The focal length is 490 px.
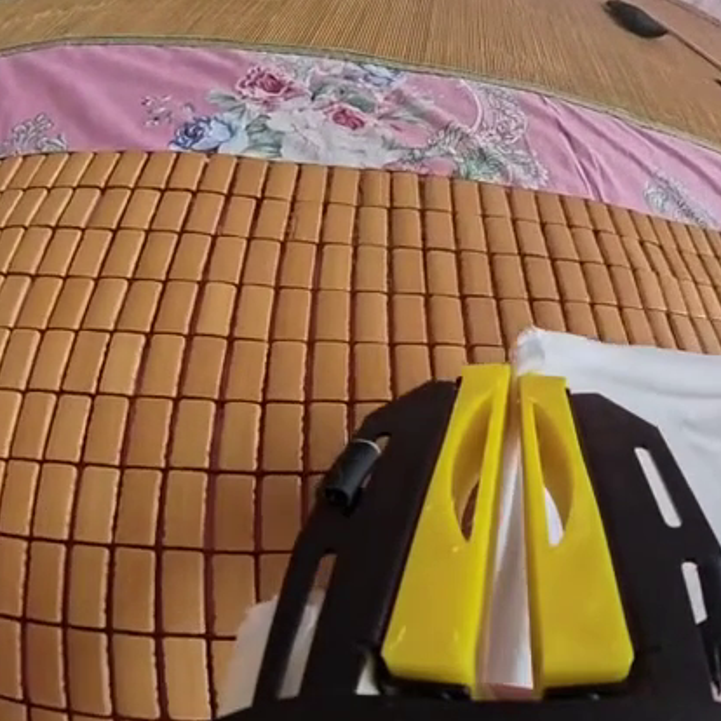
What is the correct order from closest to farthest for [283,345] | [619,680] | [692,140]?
[619,680] → [283,345] → [692,140]

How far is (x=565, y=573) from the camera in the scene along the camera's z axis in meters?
0.066

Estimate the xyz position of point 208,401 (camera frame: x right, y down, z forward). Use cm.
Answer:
(-9.0, 2.3, 28.7)

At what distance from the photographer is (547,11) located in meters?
0.678

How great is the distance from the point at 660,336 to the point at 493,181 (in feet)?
0.663

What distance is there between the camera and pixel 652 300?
1.150 feet

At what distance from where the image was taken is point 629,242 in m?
0.382

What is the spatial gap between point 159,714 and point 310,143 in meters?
0.416

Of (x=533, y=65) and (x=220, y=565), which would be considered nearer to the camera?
(x=220, y=565)

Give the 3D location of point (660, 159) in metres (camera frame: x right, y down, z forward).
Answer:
(0.340, -0.247, 0.474)

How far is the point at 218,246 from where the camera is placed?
1.136 feet

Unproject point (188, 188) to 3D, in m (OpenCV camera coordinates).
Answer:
(-0.139, -0.129, 0.370)

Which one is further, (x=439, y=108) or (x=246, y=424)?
(x=439, y=108)

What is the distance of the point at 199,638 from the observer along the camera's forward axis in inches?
8.72

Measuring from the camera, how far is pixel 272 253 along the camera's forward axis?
347 mm

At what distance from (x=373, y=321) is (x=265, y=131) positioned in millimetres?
223

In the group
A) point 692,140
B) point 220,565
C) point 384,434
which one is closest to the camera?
point 384,434

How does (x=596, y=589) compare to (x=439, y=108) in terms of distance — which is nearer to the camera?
(x=596, y=589)

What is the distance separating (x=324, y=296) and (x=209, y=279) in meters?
0.080

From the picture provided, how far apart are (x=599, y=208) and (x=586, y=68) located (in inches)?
13.20

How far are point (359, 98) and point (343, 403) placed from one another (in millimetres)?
331

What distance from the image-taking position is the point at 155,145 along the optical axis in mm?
396

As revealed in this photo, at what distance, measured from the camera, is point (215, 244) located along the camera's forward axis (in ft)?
1.140
